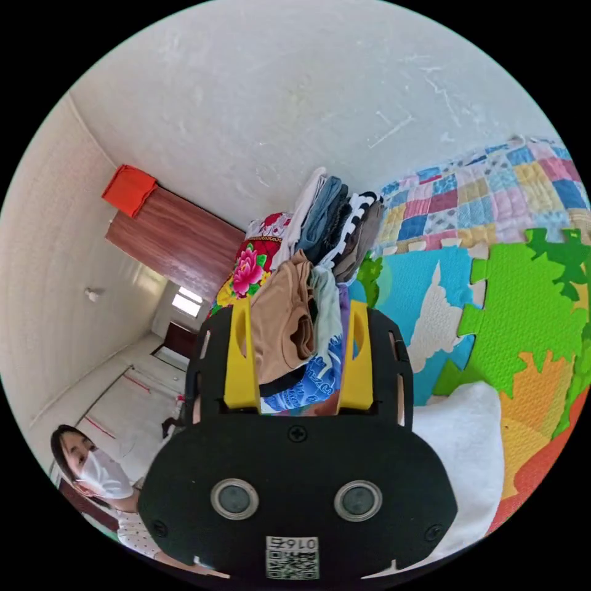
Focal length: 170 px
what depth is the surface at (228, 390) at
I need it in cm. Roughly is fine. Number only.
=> 6
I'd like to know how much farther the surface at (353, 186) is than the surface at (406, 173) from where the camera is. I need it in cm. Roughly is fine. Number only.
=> 18
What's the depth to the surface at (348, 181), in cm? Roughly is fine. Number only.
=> 61
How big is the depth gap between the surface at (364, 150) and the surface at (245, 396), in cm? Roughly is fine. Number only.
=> 38
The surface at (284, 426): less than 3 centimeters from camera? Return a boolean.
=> false
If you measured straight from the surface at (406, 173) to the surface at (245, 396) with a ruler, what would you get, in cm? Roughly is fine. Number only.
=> 75
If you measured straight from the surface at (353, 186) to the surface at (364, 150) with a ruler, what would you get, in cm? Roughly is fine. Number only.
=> 18
